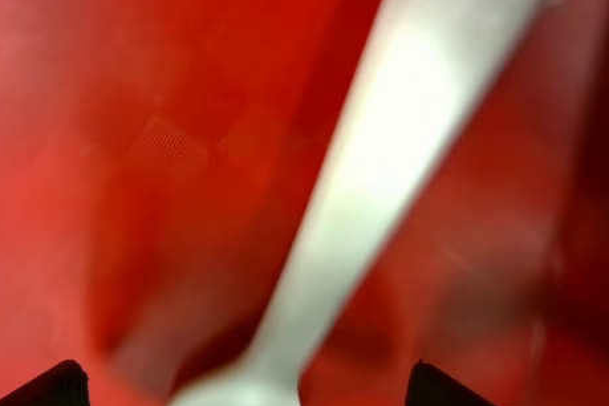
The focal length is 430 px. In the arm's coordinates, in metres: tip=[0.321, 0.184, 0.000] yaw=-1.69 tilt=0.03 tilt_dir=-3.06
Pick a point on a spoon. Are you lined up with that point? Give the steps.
Spoon: pixel (449, 28)
Going straight down, the gripper lands at: (244, 382)
Offset right in the image ≈ 0.030 m
Offset up in the image ≈ 0.071 m
Image right, in the arm's axes = (cos(yaw), sin(yaw)) = (cos(-1.69), sin(-1.69)) = (-0.119, -0.993)
Image up, in the arm's axes = (-sin(yaw), cos(yaw)) = (0.993, -0.119)
Move = offset right × image right + offset up × image up = 0.030 × (-0.119, -0.993) + 0.071 × (0.993, -0.119) = (0.067, -0.038) m
Goal = tip + move = (0.321, 0.184) + (0.067, -0.038) = (0.388, 0.146) m
Length of the move = √(0.067² + (-0.038)²) = 0.077 m
Lined up (within 0.02 m)? 0.077 ≥ 0.02, so no
